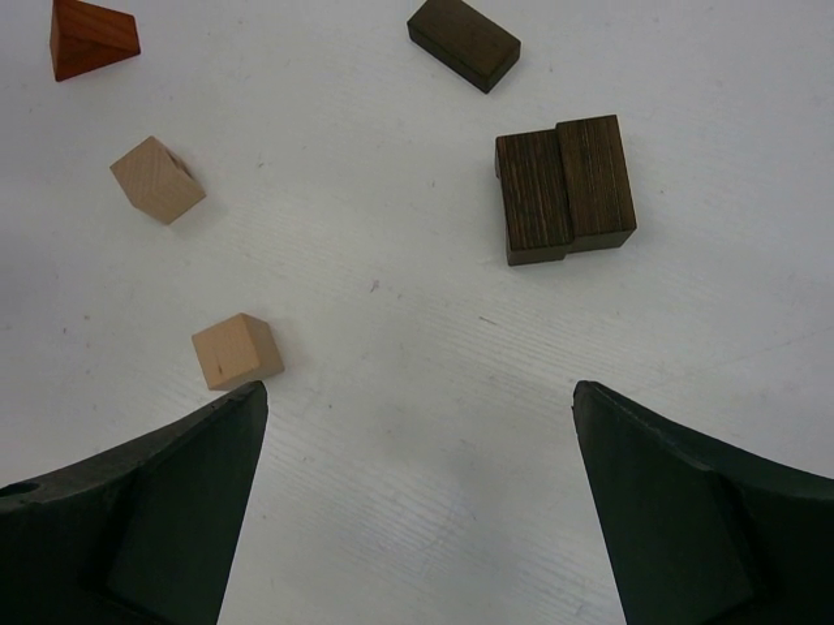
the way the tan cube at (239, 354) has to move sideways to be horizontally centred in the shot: right.
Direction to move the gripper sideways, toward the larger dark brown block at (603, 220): right.
